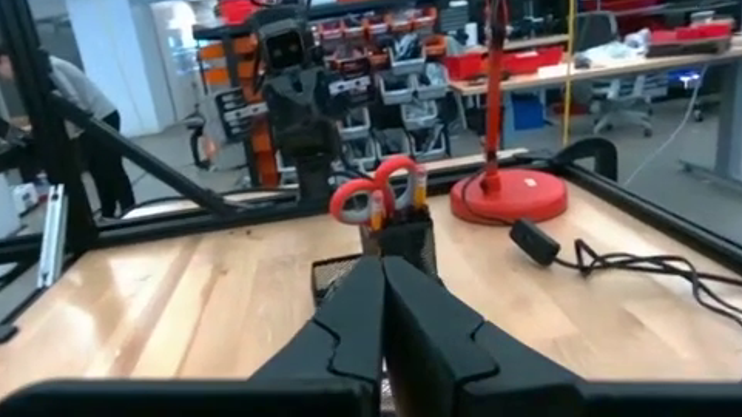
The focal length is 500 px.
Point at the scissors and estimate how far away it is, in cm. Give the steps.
Position in the image: (386, 204)
Endpoints: (336, 217), (424, 173)
Size in pixels = sqrt((424 - 336)^2 + (217 - 173)^2) = 98 px
Actual size: about 7.4 cm
Depth = focal length * actual size / size in pixels = 500 * 7.4 / 98 = 37.8 cm
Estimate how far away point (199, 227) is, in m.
0.745
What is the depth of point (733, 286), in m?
0.418
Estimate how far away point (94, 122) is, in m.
0.690
